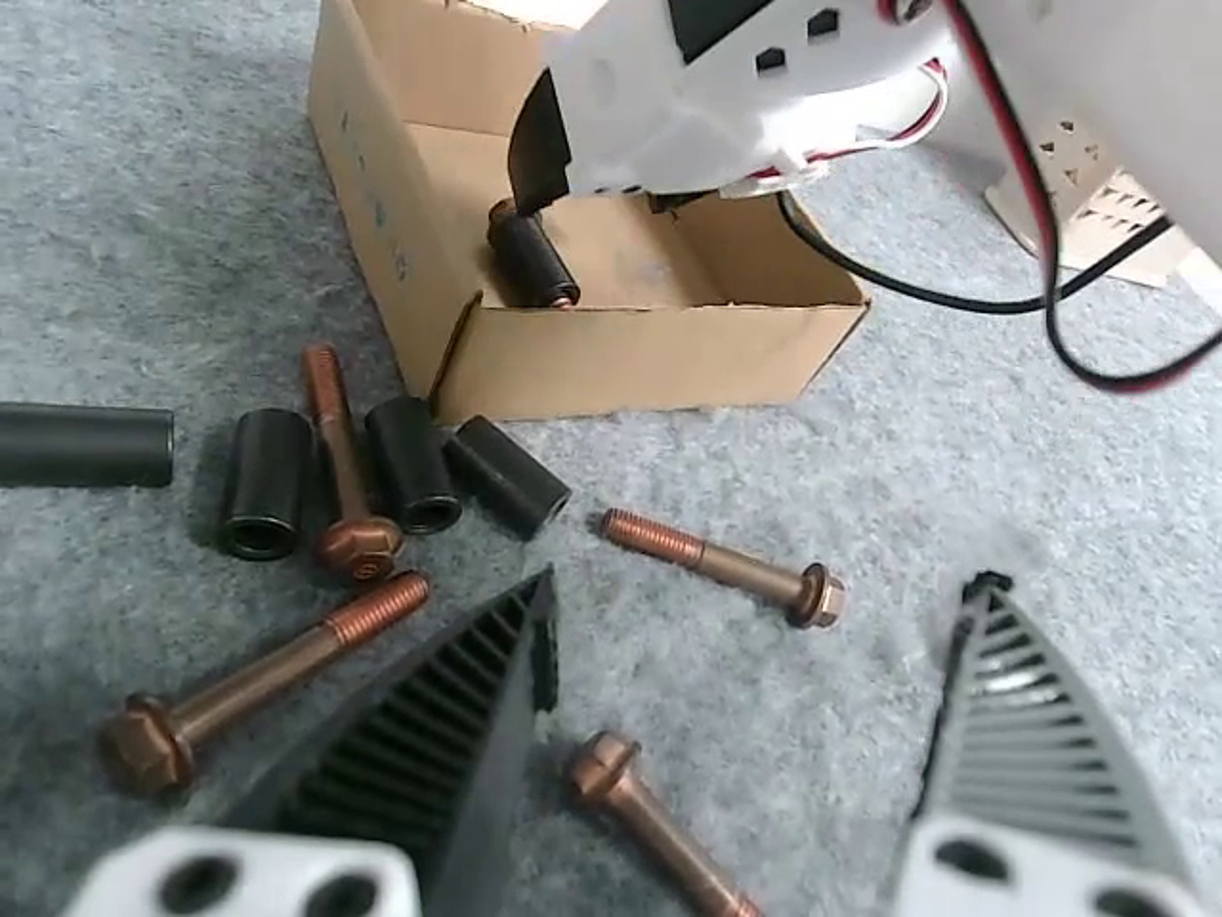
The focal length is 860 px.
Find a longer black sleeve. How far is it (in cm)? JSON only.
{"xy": [75, 442], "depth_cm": 18.8}
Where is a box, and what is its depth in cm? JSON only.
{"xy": [611, 363], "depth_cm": 25.8}
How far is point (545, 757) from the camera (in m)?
0.20
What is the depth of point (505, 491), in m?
0.23
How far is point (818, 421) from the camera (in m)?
0.33
